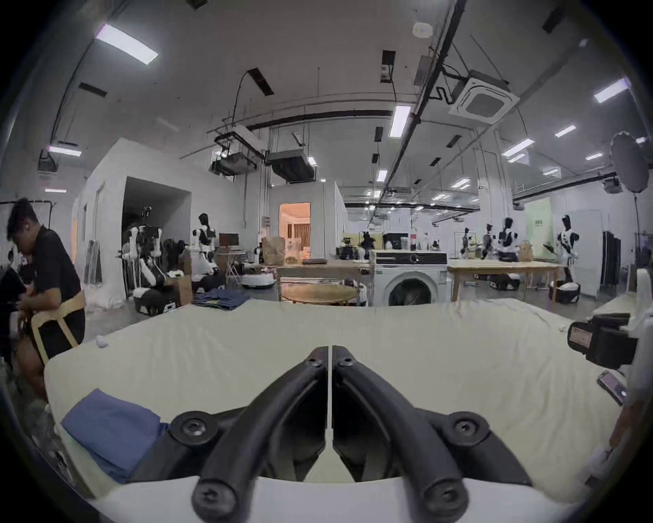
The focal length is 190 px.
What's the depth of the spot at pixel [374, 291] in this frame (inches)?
It's roughly 55.6 inches from the lens.
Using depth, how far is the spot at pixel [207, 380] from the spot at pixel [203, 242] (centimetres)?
About 361.5 centimetres apart.
